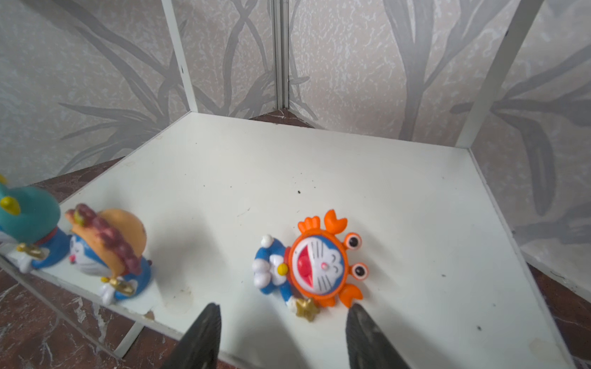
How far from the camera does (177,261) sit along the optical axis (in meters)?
0.132

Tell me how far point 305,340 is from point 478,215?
13.3 centimetres

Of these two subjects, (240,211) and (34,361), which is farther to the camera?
(34,361)

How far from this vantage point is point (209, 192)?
0.574ft

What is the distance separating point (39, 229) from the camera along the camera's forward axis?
11.4cm

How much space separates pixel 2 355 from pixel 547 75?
2.164 feet

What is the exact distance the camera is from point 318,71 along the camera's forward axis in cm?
57.9

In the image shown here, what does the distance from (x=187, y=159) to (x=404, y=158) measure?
18.9 cm

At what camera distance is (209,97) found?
61.7cm

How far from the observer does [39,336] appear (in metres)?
0.247

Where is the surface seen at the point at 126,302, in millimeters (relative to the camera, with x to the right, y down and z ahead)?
(-84, 55, 114)

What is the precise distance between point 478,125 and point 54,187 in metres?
0.655

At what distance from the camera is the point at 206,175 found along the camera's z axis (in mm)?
189

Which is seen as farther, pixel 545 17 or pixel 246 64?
pixel 246 64

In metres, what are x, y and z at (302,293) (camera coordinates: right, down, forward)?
(0.003, 0.046, 0.110)

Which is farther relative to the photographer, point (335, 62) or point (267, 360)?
point (335, 62)

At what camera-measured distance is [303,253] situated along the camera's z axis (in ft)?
0.351
